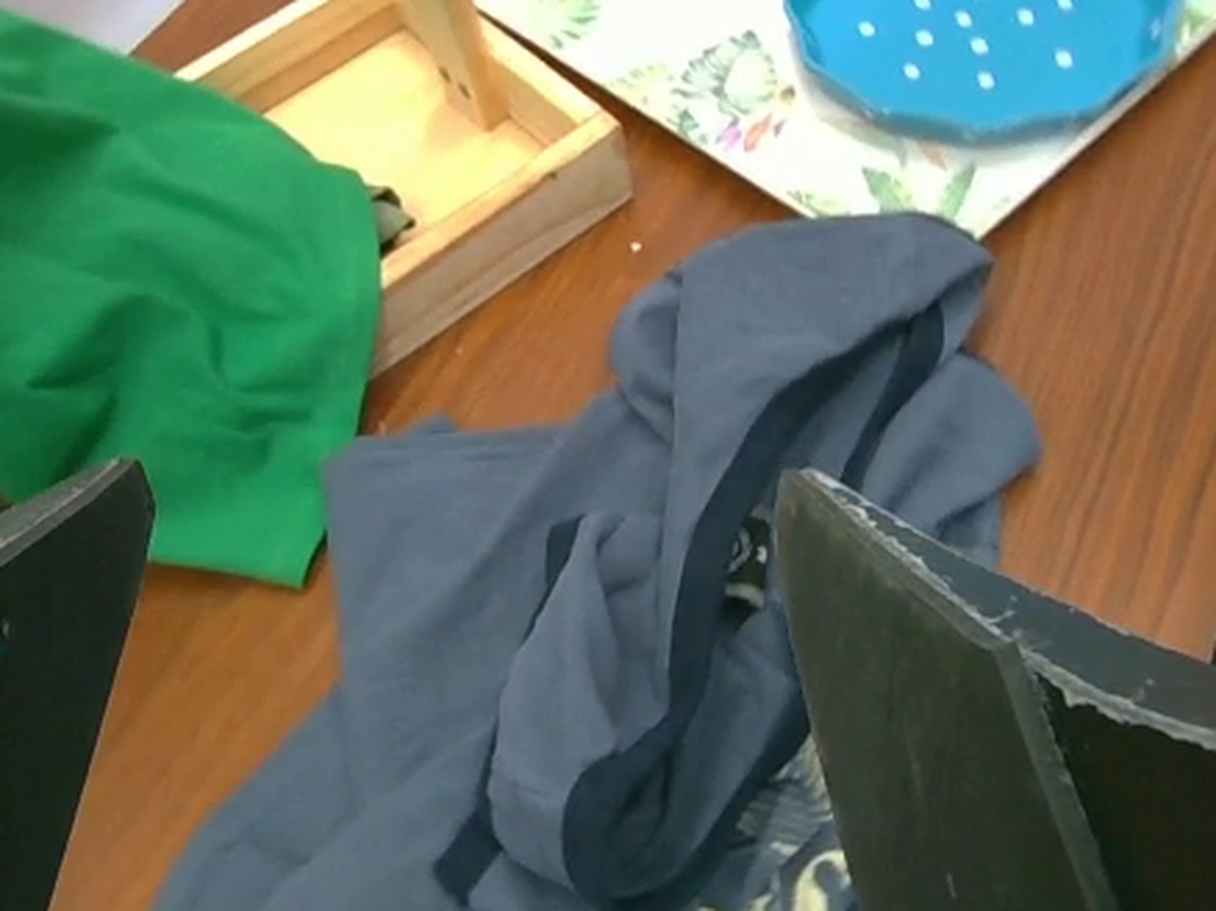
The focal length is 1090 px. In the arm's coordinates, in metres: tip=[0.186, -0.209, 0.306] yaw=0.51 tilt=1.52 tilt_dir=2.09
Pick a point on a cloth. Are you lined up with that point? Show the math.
Cloth: pixel (520, 784)
Where the gripper would land if lowered straight down: (660, 872)
Error right in the image ~ -0.036 m
Error up in the image ~ 0.019 m
Image right, in the arm's axes = (cos(yaw), sin(yaw)) = (cos(0.51), sin(0.51)) = (0.873, 0.488)
Image up, in the arm's axes = (-sin(yaw), cos(yaw)) = (-0.488, 0.873)
Move = error right * image right + error up * image up = -0.036 * (0.873, 0.488) + 0.019 * (-0.488, 0.873) = (-0.041, -0.001) m
Goal = tip + move = (0.186, -0.209) + (-0.041, -0.001) = (0.145, -0.210) m
Distance to move = sqrt((-0.041)**2 + (-0.001)**2) = 0.041 m
Lined up (within 0.02 m)? 0.041 >= 0.02, so no
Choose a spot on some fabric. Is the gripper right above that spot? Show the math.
Fabric: pixel (34, 248)
Where the gripper would land if lowered straight down: (660, 872)
Error right in the image ~ -0.242 m
Error up in the image ~ 0.247 m
Image right, in the arm's axes = (cos(yaw), sin(yaw)) = (cos(0.51), sin(0.51)) = (0.873, 0.488)
Image up, in the arm's axes = (-sin(yaw), cos(yaw)) = (-0.488, 0.873)
Move = error right * image right + error up * image up = -0.242 * (0.873, 0.488) + 0.247 * (-0.488, 0.873) = (-0.332, 0.098) m
Goal = tip + move = (0.186, -0.209) + (-0.332, 0.098) = (-0.146, -0.111) m
Distance to move = sqrt((-0.332)**2 + 0.098**2) = 0.346 m
Lined up (within 0.02 m)? 0.346 >= 0.02, so no
